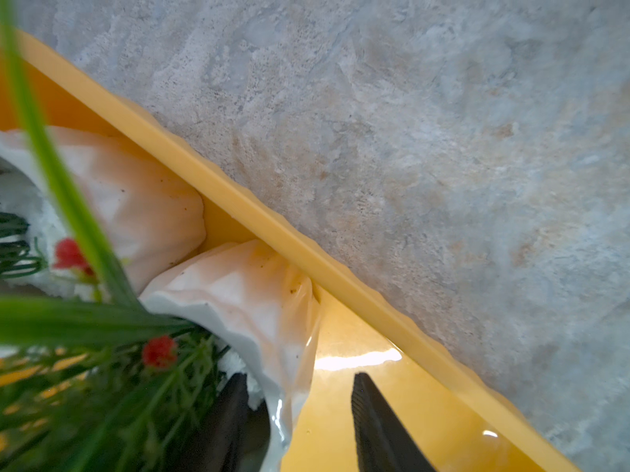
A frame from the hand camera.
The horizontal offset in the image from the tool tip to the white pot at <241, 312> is 2.0 cm to the left.
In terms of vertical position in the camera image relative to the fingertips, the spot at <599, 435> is further down.
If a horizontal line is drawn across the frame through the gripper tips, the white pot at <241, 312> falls above it.
